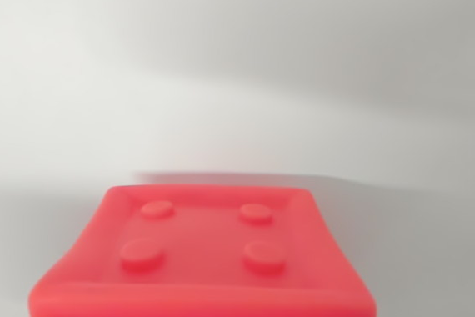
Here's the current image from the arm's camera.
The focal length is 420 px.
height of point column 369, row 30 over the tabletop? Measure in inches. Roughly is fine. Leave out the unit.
0
